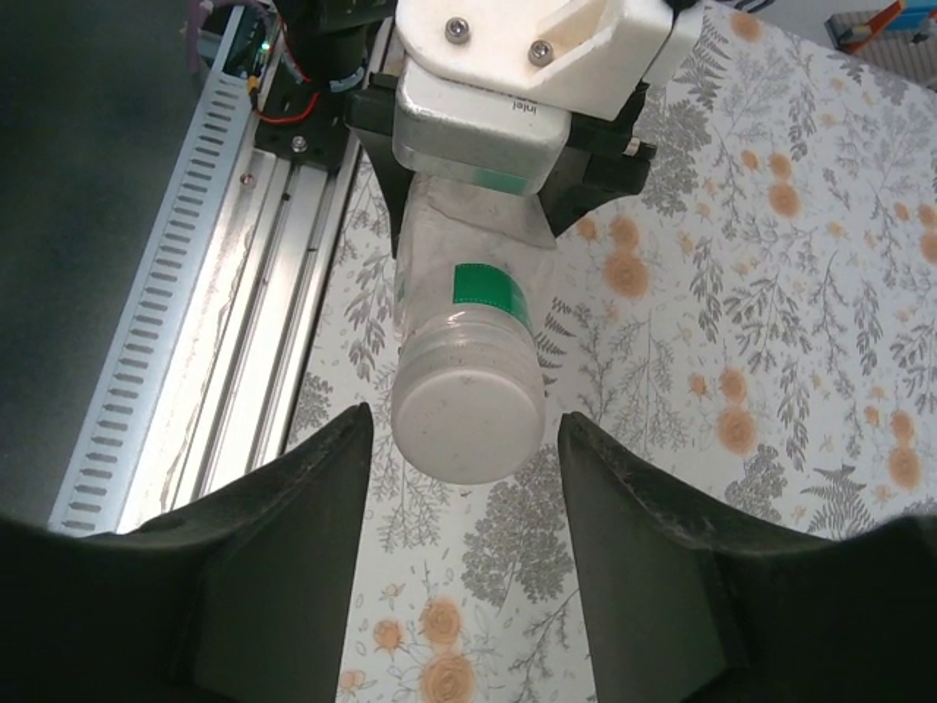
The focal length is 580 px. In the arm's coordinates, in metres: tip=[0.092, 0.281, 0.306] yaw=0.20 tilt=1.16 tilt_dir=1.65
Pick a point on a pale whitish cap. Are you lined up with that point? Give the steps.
Pale whitish cap: at (466, 422)
Where the gripper would land if lowered vertically: (464, 423)
Error right in the picture ≈ -0.001 m
Error up in the picture ≈ 0.000 m
Picture right, in the arm's axes = (cos(yaw), sin(yaw)) = (cos(0.20), sin(0.20)) = (0.980, 0.199)
Picture up, in the arm's axes = (-sin(yaw), cos(yaw)) = (-0.199, 0.980)
Move = error right × picture right + error up × picture up = -0.001 × (0.980, 0.199) + 0.000 × (-0.199, 0.980) = (-0.001, 0.000) m
Goal = tip + move = (0.092, 0.281) + (-0.001, 0.000) = (0.091, 0.281) m
Length of the move = √((-0.001)² + 0.000²) = 0.001 m
Lined up (within 0.02 m)? 0.001 < 0.02, so yes
